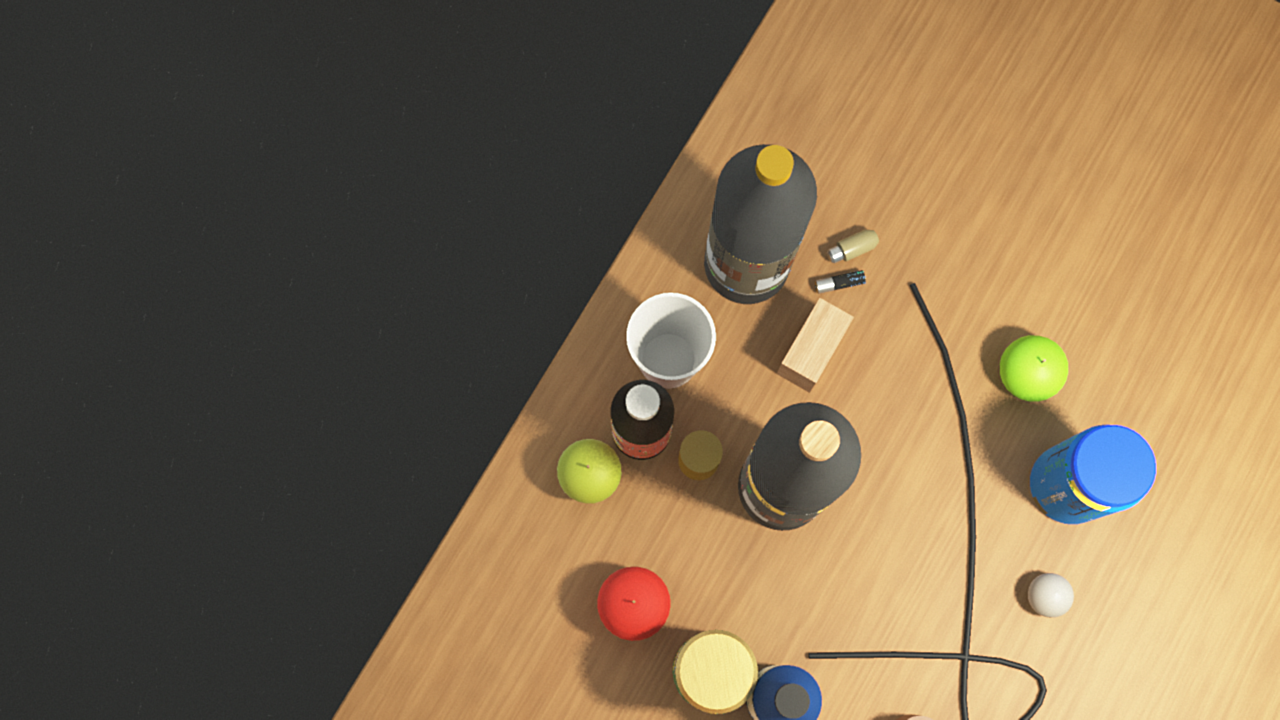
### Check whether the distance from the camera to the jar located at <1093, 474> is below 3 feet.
no

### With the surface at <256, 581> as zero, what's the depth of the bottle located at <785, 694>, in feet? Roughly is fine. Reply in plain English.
Roughly -3 feet.

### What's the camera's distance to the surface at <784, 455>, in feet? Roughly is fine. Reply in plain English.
The depth is 4 feet.

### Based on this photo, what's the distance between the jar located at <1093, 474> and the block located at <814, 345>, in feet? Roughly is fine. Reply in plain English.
About 1 foot.

